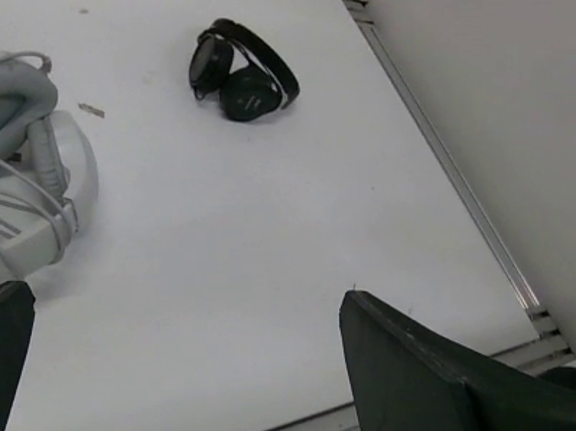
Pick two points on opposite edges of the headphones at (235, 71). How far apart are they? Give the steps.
Actual size: about 13.8 cm
Opposite edges: (197, 48), (288, 103)
Apparent size = sqrt((288 - 197)^2 + (103 - 48)^2) = 106 px
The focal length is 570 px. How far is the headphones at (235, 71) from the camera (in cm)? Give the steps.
Distance from the camera = focal length * actual size / apparent size = 570 * 13.8 / 106 = 74.2 cm
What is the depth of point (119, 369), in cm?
50.4
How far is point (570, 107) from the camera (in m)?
0.81
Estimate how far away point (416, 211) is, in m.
0.81
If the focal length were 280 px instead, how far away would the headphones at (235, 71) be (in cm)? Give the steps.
Distance from the camera = focal length * actual size / apparent size = 280 * 13.8 / 106 = 36.5 cm
